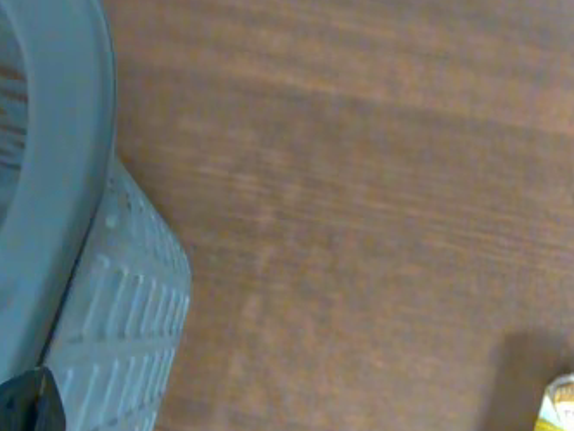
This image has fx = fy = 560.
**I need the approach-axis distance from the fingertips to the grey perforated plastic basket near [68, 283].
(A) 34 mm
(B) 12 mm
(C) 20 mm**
(A)

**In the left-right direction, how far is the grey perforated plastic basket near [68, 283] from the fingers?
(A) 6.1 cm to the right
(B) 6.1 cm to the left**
(B)

